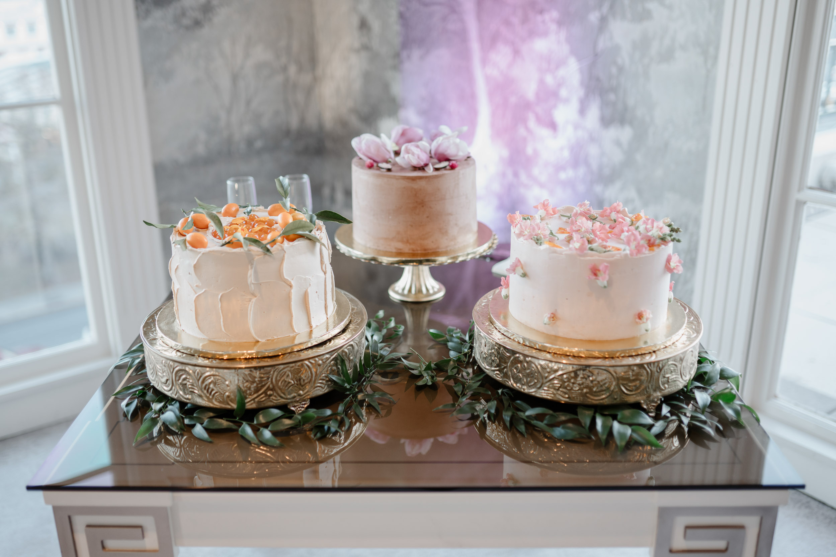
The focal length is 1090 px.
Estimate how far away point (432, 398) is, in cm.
182.5
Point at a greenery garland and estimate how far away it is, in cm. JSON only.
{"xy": [583, 419], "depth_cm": 167.9}
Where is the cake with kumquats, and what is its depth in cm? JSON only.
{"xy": [251, 270], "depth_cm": 167.3}
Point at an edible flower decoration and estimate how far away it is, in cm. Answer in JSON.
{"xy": [250, 225], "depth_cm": 176.0}
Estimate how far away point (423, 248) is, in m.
2.084
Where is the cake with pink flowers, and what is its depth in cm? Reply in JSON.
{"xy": [591, 271], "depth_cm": 166.0}
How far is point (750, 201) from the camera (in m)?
2.286
